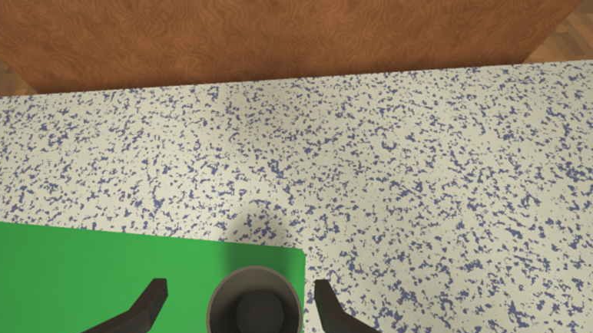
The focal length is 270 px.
<question>From the wrist cam's point of view, where is the cup near 254,318 relative to the gripper's aim, horizontally and vertically, in inches? Count right and down as positive.</question>
<answer>0.0, 5.4</answer>
<question>To line the hand up with pixel 539,314, how far left or right, and how far up or down, in inches? Count right and down as positive.</question>
<answer>12.2, 5.1</answer>
<question>On which side, left or right, of the fingers is pixel 501,265?</question>
<answer>right</answer>
<question>Horizontal alignment with pixel 156,244 requires moving which way, left or right?</question>
<answer>left</answer>
<question>remaining fingertip advance to the cup near 254,318, in inches?</question>
<answer>5.2</answer>
